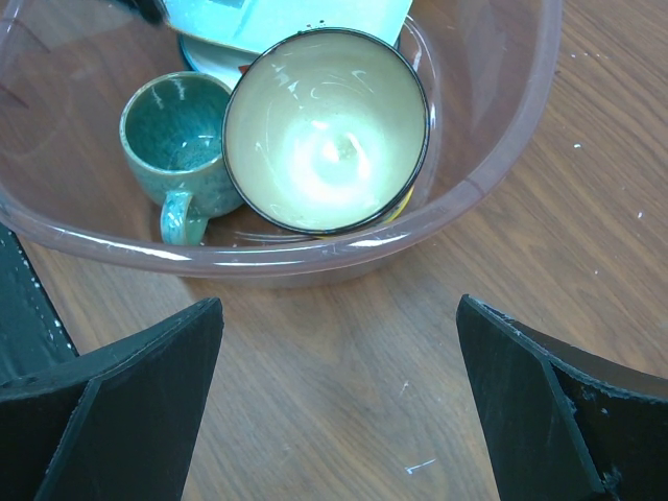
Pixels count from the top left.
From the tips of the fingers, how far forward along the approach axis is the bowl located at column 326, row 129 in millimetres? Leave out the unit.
183
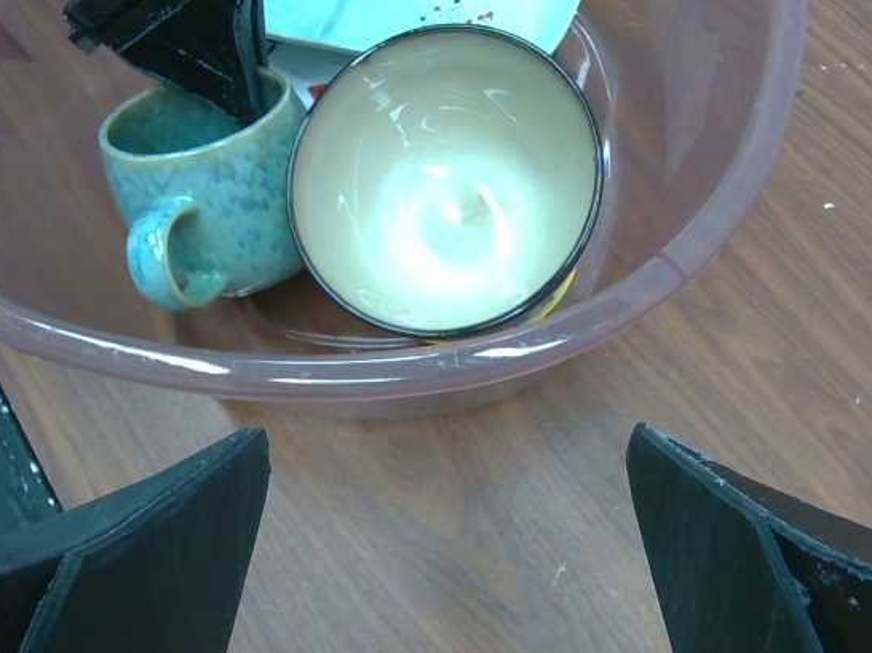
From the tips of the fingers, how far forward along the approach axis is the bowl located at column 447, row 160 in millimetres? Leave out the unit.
184
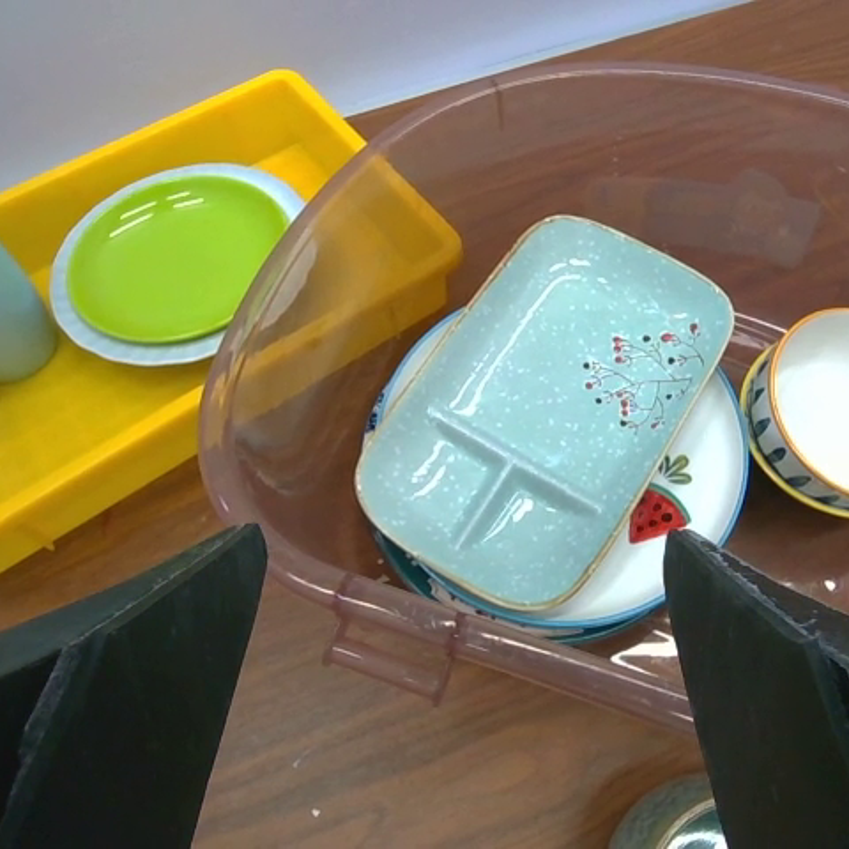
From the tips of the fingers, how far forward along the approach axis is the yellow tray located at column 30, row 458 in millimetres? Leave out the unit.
203
